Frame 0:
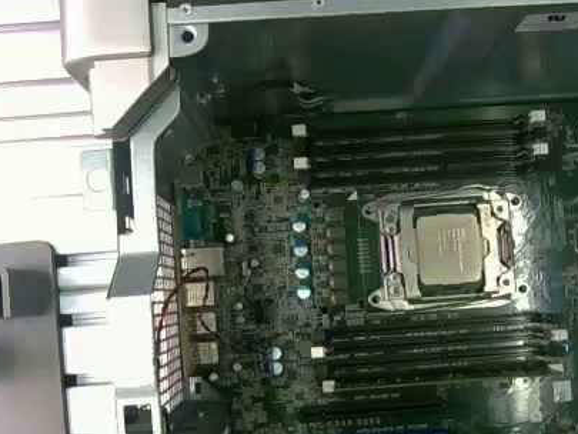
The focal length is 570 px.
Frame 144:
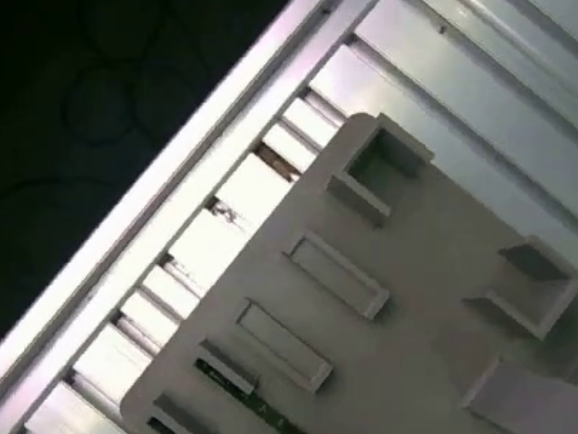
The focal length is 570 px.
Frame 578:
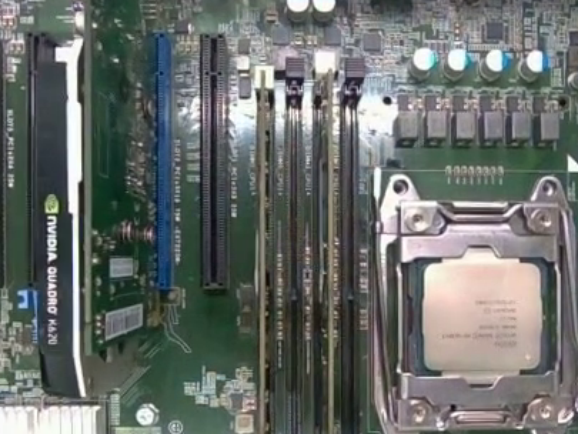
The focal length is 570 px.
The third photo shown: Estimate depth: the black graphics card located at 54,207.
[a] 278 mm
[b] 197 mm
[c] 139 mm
c
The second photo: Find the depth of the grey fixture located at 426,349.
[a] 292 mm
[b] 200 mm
a
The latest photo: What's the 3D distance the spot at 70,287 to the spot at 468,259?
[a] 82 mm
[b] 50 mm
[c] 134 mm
c
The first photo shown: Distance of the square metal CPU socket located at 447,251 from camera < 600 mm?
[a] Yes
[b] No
a
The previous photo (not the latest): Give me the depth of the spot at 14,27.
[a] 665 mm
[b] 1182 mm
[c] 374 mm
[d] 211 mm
b
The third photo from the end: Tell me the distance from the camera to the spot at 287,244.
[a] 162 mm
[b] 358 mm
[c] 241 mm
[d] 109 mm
b
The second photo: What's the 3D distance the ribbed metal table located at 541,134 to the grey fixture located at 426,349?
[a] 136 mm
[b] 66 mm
a
